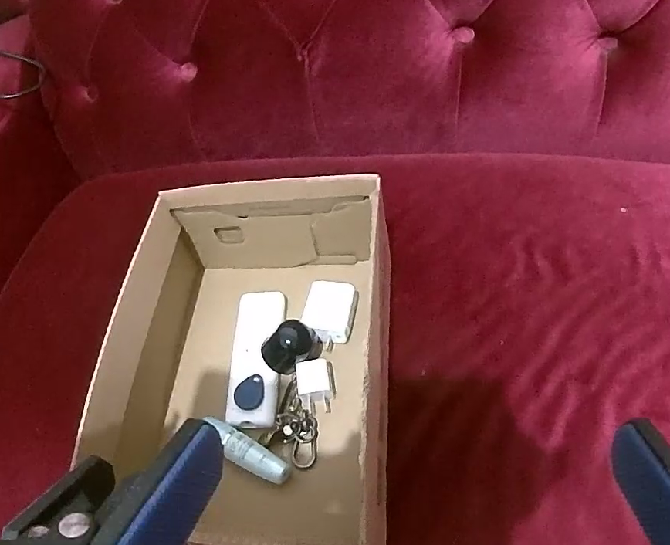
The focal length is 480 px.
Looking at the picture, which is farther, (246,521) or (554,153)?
(554,153)

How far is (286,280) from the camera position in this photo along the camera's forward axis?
487 millimetres

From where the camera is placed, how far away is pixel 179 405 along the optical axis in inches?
16.67

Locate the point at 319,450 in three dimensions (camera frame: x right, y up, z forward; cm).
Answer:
(-1.6, -14.5, 37.4)

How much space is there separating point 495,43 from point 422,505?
484 millimetres

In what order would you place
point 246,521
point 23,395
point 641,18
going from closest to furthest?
point 246,521 < point 641,18 < point 23,395

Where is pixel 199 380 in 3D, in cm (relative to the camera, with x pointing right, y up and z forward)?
(-13.2, -10.0, 43.5)

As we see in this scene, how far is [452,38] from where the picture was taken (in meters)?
0.49

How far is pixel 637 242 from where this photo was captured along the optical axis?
0.43 m

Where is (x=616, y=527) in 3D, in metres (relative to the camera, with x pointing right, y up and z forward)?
(0.212, -0.203, 0.286)

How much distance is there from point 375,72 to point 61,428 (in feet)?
1.74

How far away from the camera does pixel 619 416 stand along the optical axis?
0.34 m

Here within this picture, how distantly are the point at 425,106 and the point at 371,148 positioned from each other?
9.2 centimetres

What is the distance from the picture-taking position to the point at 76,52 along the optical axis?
1.911ft

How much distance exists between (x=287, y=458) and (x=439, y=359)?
157 millimetres

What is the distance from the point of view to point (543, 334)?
397mm

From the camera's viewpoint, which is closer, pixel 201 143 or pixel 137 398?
pixel 137 398

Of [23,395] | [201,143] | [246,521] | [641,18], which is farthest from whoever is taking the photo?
[201,143]

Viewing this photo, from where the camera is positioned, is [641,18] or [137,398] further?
[641,18]

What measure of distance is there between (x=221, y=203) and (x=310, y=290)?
11.7 centimetres

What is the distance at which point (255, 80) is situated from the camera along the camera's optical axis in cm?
56.4

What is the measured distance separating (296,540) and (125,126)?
0.60 meters

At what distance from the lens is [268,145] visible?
0.63 meters
